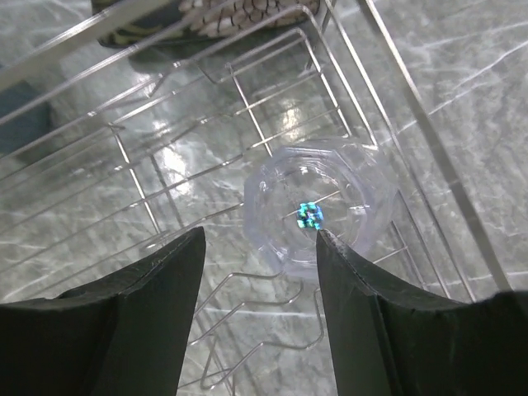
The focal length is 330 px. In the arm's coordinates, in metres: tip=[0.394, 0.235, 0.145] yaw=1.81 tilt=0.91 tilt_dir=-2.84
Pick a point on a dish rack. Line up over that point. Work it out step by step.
Dish rack: at (145, 161)
Spot straight below the gripper: (279, 222)
Offset right in the picture ~ -0.122 m
Offset up in the picture ~ 0.054 m
Picture right, in the arm's axes = (cos(yaw), sin(yaw)) = (cos(1.81), sin(1.81)) = (-0.237, 0.972)
Picture up, in the arm's axes = (-sin(yaw), cos(yaw)) = (-0.972, -0.237)
Move = offset right * picture right + offset up * picture up = -0.122 * (-0.237, 0.972) + 0.054 * (-0.972, -0.237) = (-0.024, -0.131) m
Goal = tip + move = (0.394, 0.235) + (-0.024, -0.131) = (0.370, 0.104) m
Distance to move = sqrt((-0.024)**2 + (-0.131)**2) = 0.133 m
Lined up before the move (within 0.02 m)? 0.133 >= 0.02, so no
